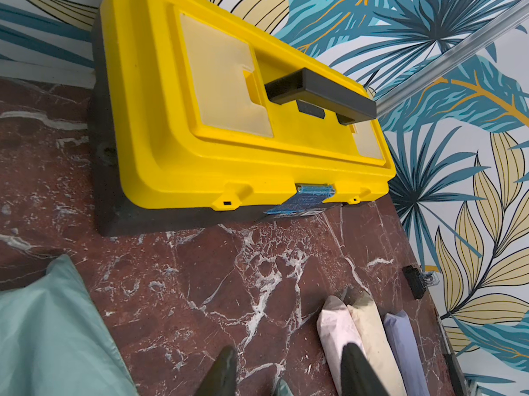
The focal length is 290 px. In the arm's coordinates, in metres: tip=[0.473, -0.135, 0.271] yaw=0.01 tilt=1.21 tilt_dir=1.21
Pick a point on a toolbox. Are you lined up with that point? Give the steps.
Toolbox: at (234, 87)
Spot straight below the gripper: (92, 382)
Gap right in the picture ≈ 0.001 m
Gap up in the picture ≈ 0.187 m
Picture right, in the arm's axes = (cos(yaw), sin(yaw)) = (cos(0.01), sin(0.01)) = (1.000, 0.010)
Picture up, in the arm's axes = (-sin(yaw), cos(yaw)) = (-0.010, 1.000)
Move = gap right × picture right + gap up × picture up = 0.001 × (1.000, 0.010) + 0.187 × (-0.010, 1.000) = (-0.001, 0.187) m
Goal = tip + move = (0.473, -0.135) + (-0.001, 0.187) = (0.472, 0.052) m
Length of the move = √((-0.001)² + 0.187²) = 0.187 m
Lined up (within 0.02 m)? 0.187 ≥ 0.02, so no
